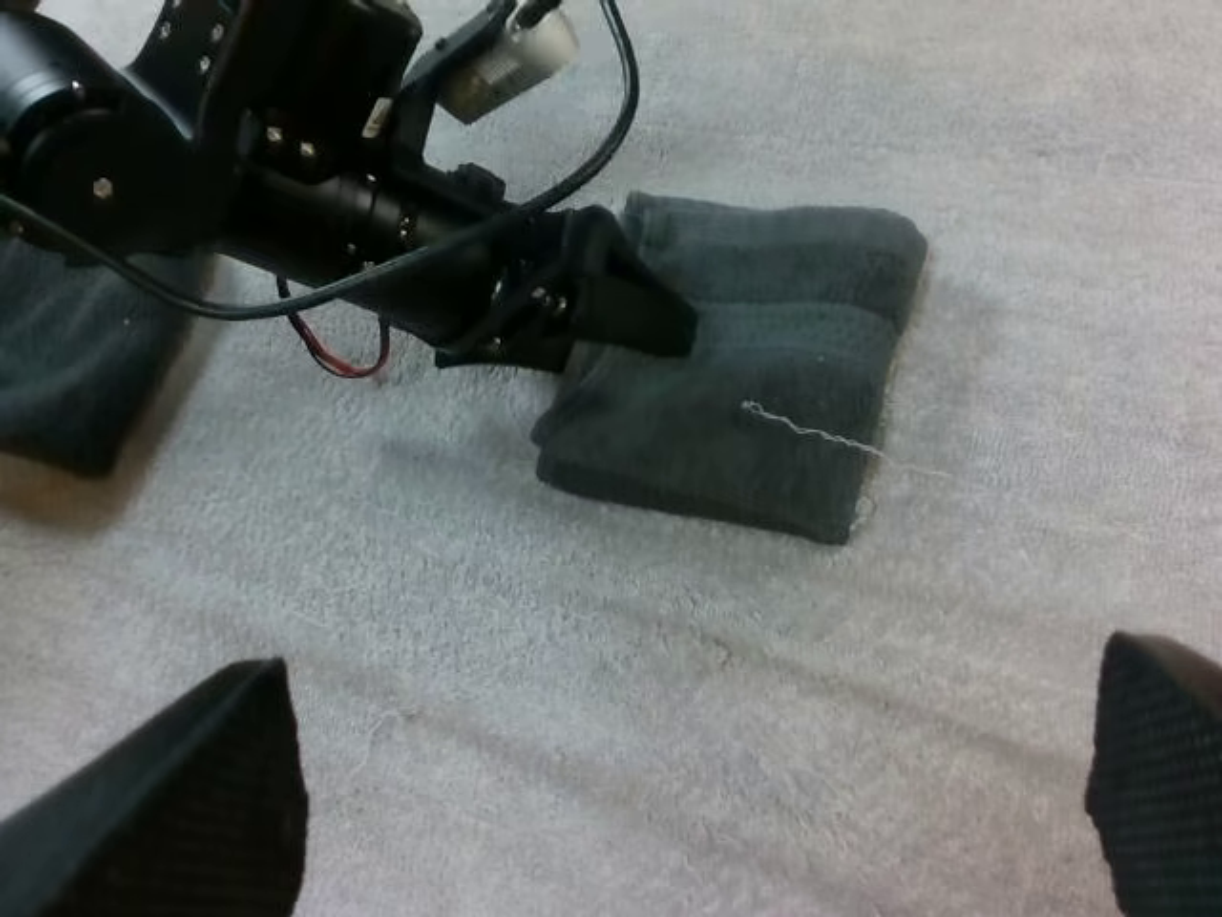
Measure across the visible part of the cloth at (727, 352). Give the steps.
Actual size ≈ 14.2 cm
Opposite edges: (684, 512), (766, 212)
Size in the image = √((766 - 684)² + (512 - 212)²) = 311 px
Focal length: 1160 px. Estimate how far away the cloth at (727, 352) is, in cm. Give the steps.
Distance = focal length × actual size / size in the image = 1160 × 14.2 / 311 = 53.0 cm
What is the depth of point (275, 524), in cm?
55.1
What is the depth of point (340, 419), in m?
0.565
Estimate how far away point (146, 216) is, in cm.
35.0
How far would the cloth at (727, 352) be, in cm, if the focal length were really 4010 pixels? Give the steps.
Distance = focal length × actual size / size in the image = 4010 × 14.2 / 311 = 183.1 cm
